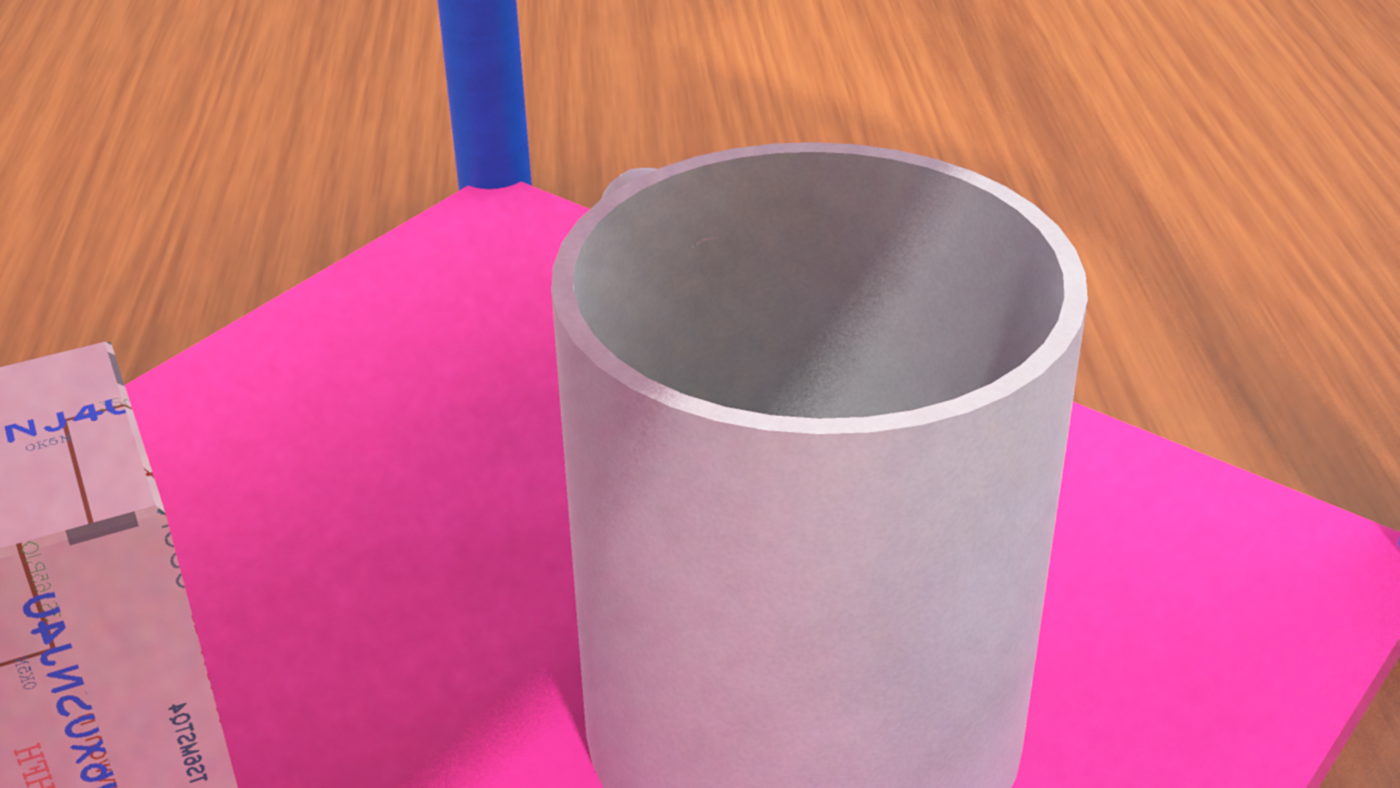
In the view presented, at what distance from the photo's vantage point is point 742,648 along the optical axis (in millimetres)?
232

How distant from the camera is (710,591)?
0.227 metres

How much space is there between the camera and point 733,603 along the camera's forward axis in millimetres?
227

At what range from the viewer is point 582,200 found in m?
0.447

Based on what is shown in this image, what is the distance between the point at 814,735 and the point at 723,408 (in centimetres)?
5.5

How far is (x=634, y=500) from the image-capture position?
0.743 feet

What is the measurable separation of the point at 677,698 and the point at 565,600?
7.3cm

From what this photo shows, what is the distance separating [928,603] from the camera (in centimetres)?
22.8

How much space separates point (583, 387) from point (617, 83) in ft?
0.949

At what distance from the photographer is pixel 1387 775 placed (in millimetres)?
290

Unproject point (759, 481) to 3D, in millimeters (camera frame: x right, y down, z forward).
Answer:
(7, 11, 213)

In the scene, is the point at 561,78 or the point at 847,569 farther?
the point at 561,78

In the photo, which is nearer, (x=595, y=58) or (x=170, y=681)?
(x=170, y=681)

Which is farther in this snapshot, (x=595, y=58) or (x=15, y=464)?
(x=595, y=58)

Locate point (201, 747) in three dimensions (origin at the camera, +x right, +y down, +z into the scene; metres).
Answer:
(-0.064, 0.045, 0.219)

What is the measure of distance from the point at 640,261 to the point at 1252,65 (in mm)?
307

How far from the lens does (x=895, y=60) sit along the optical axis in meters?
0.510

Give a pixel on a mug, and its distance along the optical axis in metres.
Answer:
(812, 531), 0.217 metres
